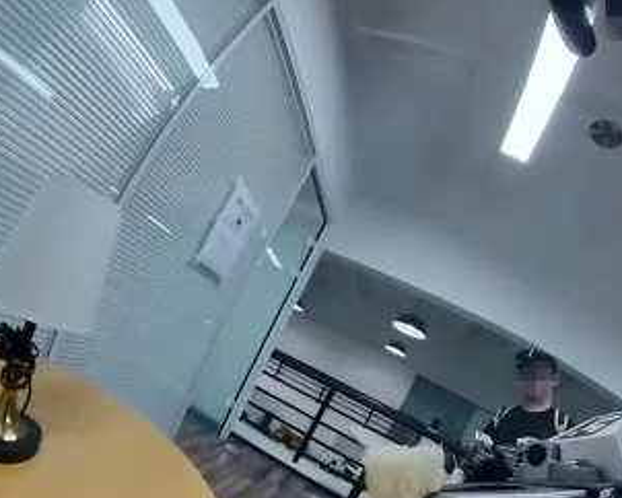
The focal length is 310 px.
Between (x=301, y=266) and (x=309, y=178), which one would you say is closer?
(x=309, y=178)

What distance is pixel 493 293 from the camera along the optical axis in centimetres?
259.5

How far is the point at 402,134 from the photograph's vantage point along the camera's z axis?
2.652 m

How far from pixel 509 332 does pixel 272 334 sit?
206.7 centimetres

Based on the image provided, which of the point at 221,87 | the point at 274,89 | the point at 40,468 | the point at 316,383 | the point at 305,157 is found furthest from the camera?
the point at 316,383

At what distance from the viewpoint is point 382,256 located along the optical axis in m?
2.886

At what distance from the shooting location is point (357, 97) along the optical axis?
8.313ft

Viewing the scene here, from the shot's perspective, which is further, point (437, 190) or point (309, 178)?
point (437, 190)

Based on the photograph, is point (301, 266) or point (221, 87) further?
point (301, 266)

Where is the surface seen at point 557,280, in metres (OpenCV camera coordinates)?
(2.284, 0.139, 2.574)

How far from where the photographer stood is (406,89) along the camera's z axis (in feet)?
7.571

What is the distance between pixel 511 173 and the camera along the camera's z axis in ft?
7.976

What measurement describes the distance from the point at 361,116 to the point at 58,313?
8.965ft

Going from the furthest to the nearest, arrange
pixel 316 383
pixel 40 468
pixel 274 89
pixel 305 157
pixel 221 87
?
1. pixel 316 383
2. pixel 305 157
3. pixel 274 89
4. pixel 221 87
5. pixel 40 468

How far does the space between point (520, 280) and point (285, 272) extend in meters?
2.099

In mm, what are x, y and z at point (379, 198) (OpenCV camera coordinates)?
(668, -505, 3162)

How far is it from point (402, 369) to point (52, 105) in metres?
4.188

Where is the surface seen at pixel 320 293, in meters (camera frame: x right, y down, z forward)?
(0.137, 0.621, 4.465)

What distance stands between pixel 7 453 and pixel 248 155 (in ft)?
5.222

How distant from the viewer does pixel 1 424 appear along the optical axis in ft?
0.850

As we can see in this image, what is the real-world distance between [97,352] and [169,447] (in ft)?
2.466

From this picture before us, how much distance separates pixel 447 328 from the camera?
401.2 centimetres

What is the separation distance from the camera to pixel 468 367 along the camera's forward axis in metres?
3.747
